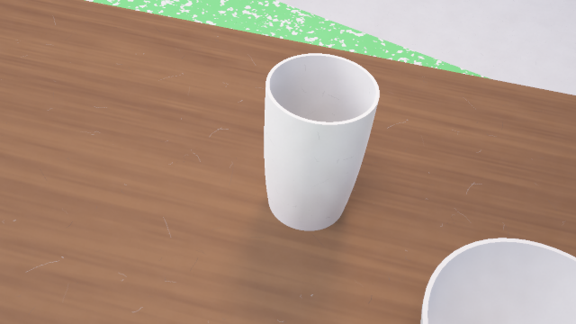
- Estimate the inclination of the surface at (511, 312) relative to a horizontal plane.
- 55°
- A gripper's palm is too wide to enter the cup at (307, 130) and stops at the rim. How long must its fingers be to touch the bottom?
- 8.2 centimetres
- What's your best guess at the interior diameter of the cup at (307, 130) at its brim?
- 5.1 centimetres
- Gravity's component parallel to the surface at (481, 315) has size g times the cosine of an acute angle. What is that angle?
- 37°
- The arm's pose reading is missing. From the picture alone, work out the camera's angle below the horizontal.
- 46°
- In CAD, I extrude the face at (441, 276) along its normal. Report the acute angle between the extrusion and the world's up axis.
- 76°
